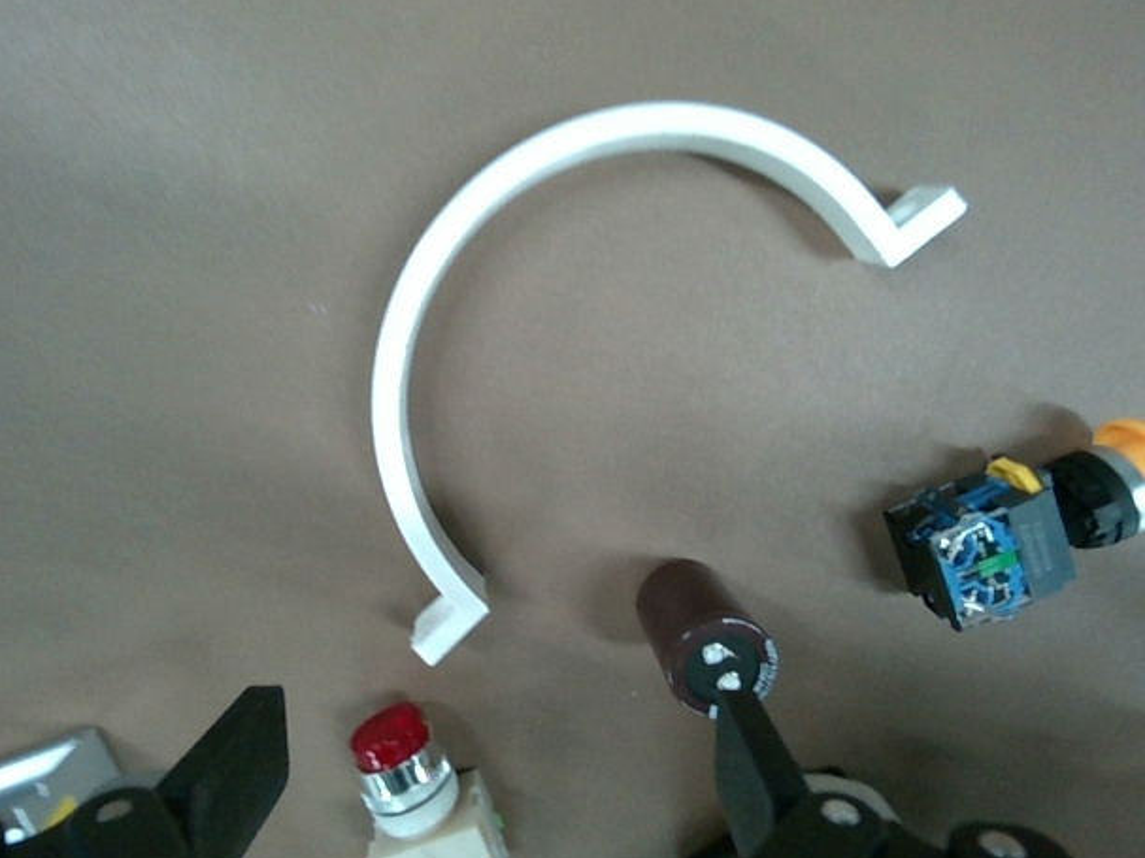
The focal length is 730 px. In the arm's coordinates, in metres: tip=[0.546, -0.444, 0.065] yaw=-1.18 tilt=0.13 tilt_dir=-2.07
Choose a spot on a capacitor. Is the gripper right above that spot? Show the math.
Capacitor: pixel (712, 645)
Going straight down, the gripper lands at: (496, 605)
Error right in the picture ≈ 0.058 m
Error up in the picture ≈ 0.003 m
Picture right, in the arm's axes = (cos(yaw), sin(yaw)) = (cos(-1.18), sin(-1.18)) = (0.381, -0.925)
Picture up, in the arm's axes = (-sin(yaw), cos(yaw)) = (0.925, 0.381)
Move = error right · picture right + error up · picture up = 0.058 · (0.381, -0.925) + 0.003 · (0.925, 0.381) = (0.025, -0.053) m
Target = tip + move = (0.546, -0.444) + (0.025, -0.053) = (0.571, -0.497) m
Distance to move = √(0.025² + (-0.053)²) = 0.059 m
Lined up (within 0.02 m)? 0.059 ≥ 0.02, so no
